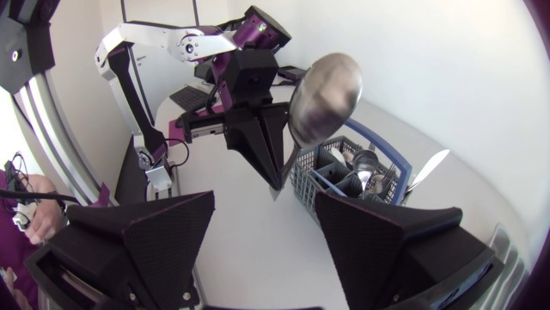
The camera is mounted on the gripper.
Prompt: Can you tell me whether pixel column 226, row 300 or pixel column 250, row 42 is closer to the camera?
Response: pixel column 250, row 42

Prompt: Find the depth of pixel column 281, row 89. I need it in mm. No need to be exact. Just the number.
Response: 1077

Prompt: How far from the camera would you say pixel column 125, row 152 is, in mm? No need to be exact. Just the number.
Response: 2023

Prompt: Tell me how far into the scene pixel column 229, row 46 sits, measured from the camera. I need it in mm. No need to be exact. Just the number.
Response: 238

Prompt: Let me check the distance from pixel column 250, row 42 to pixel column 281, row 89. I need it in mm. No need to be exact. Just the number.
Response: 914

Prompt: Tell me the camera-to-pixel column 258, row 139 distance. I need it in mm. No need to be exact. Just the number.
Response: 202

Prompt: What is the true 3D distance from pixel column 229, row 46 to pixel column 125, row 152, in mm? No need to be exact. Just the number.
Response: 2510

